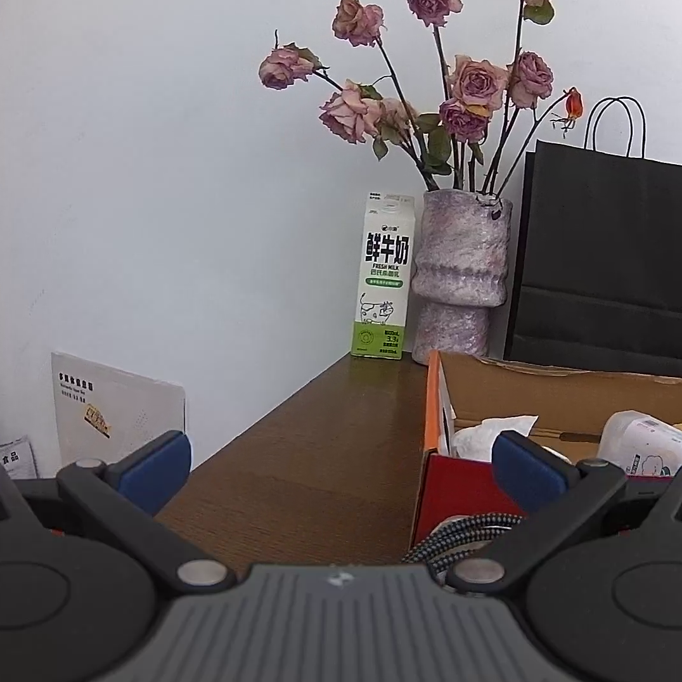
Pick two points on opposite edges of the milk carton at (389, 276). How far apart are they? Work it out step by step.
Real span ≈ 7.0 cm
Edge pixels: (359, 273), (409, 278)
Apparent span = √((409 - 359)² + (278 - 273)²) = 50 px
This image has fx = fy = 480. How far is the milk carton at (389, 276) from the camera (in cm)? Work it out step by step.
Distance = focal length × real span / apparent span = 480 × 7.0 / 50 = 67.2 cm
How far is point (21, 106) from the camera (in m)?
0.98
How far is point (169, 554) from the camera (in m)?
0.06
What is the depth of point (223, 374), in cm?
87.0
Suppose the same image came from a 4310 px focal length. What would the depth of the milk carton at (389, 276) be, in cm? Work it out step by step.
Distance = focal length × real span / apparent span = 4310 × 7.0 / 50 = 603.4 cm
